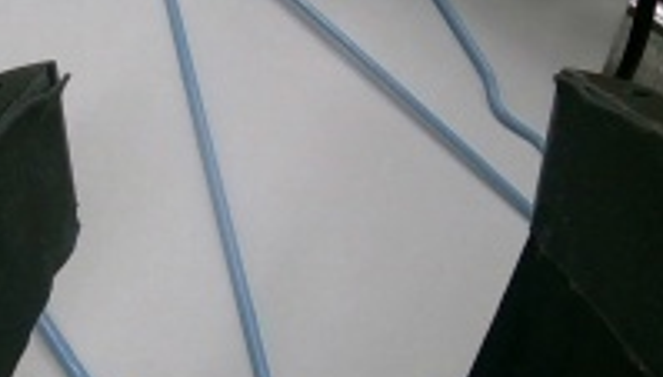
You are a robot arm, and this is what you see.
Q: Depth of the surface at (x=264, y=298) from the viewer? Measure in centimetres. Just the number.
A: 24.9
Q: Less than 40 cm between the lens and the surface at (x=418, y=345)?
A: yes
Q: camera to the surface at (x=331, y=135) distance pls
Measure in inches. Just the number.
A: 11.7
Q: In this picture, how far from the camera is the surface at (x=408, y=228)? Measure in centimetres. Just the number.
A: 28.7
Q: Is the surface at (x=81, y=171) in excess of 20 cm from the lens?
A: yes
